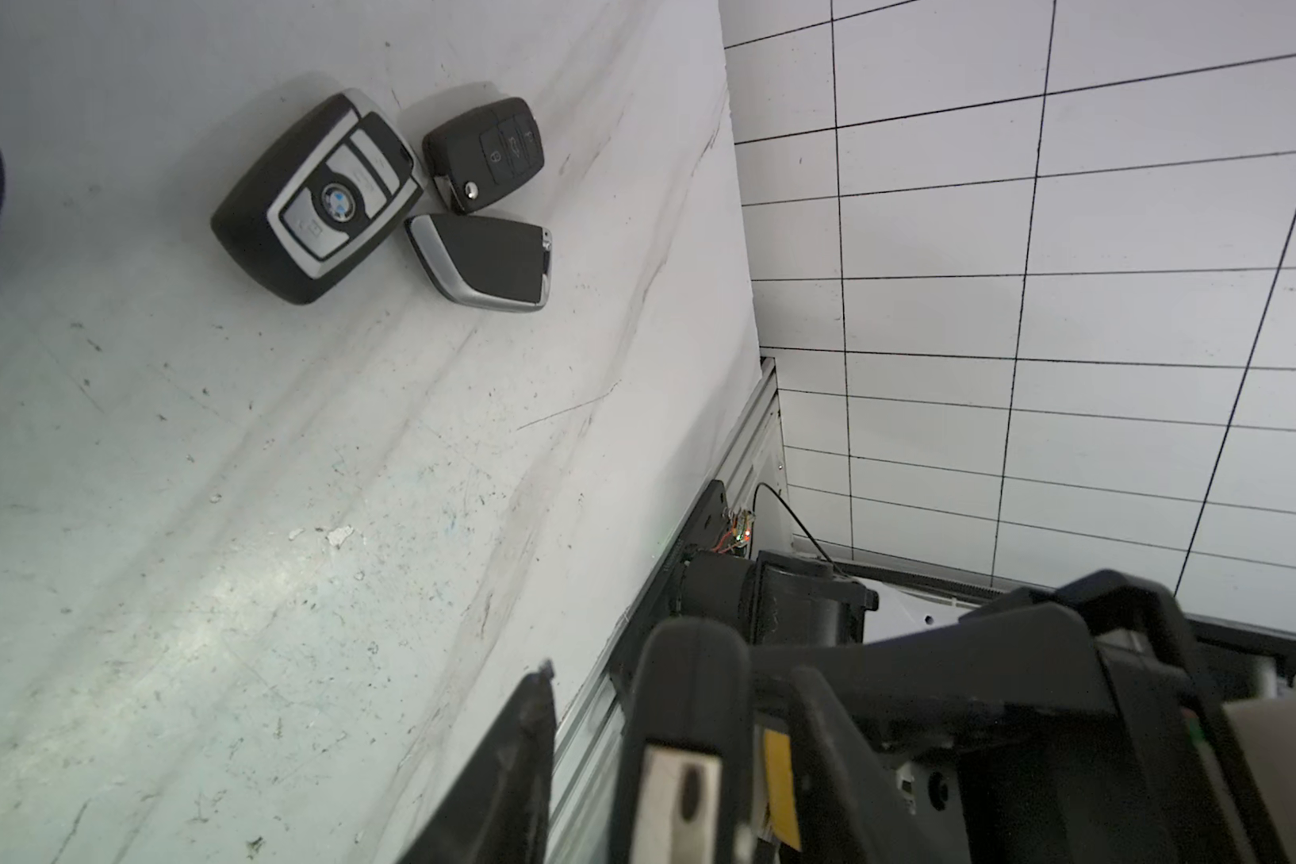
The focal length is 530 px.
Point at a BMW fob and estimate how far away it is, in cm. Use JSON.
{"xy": [328, 191], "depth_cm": 17.1}
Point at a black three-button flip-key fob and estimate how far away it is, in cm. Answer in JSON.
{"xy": [481, 147], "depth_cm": 22.8}
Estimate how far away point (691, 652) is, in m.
0.069
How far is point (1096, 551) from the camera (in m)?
0.609
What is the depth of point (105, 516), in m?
0.142
